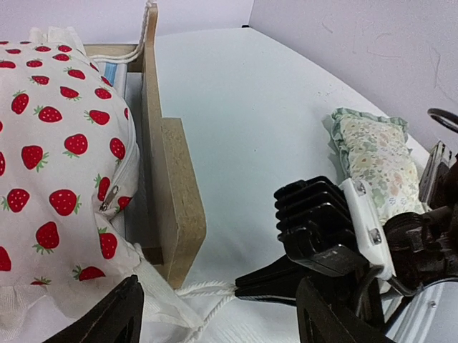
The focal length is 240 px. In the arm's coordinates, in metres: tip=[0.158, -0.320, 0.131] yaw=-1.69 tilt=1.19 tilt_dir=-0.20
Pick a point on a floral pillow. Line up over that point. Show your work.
Floral pillow: pixel (369, 141)
Spot straight below the gripper: (195, 321)
Offset right in the picture ≈ 0.244 m
Offset up in the picture ≈ 0.228 m
Picture right, in the arm's axes = (cos(yaw), sin(yaw)) = (cos(-1.69), sin(-1.69)) = (-0.119, -0.993)
Picture up, in the arm's axes = (-sin(yaw), cos(yaw)) = (0.993, -0.119)
Move = offset right × picture right + offset up × picture up = 0.244 × (-0.119, -0.993) + 0.228 × (0.993, -0.119) = (0.197, -0.269) m
New position = tip + move = (0.158, -0.320) + (0.197, -0.269) = (0.355, -0.589) m
Length of the move = √(0.197² + (-0.269)²) = 0.333 m
Lined up before the move (within 0.02 m)? 0.333 ≥ 0.02, so no
